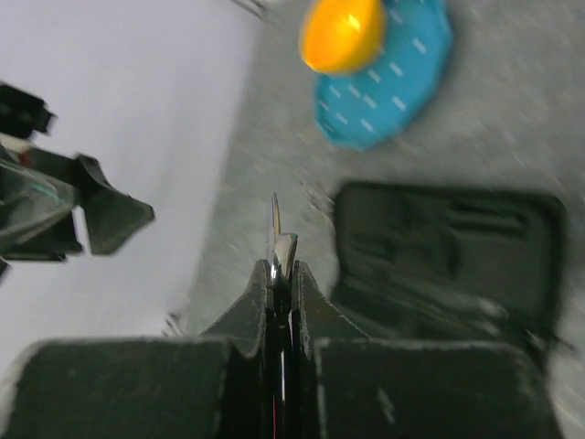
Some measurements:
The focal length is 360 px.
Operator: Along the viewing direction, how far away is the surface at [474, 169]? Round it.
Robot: 0.33 meters
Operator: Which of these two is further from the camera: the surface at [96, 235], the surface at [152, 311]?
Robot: the surface at [152, 311]
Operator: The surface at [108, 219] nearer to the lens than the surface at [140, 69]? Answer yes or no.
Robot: yes
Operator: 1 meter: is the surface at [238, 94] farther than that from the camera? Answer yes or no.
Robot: no
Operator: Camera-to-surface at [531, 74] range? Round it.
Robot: 0.30 meters
